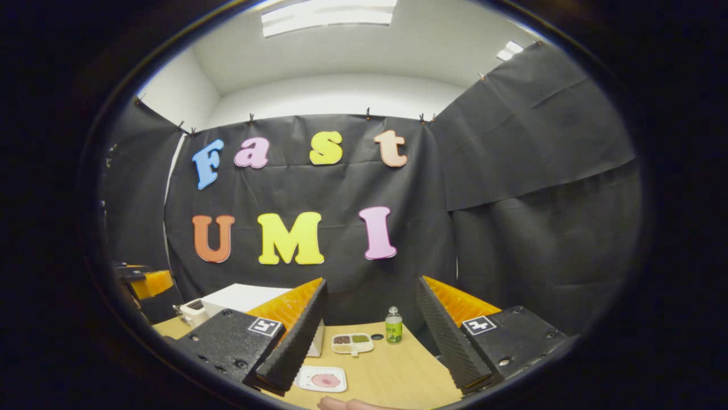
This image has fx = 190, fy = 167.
Question: Verify: pixel 325,234 has smaller depth from the camera than pixel 379,135. Write 1 for yes and 0 for no.
Answer: 1

Question: Where along the depth axis is pixel 377,163, counting from the camera (cm)? No need to be exact.
Answer: 98

Question: Work out how far pixel 377,163 is from pixel 261,239. In cm, please. No need to be exact.
Answer: 79

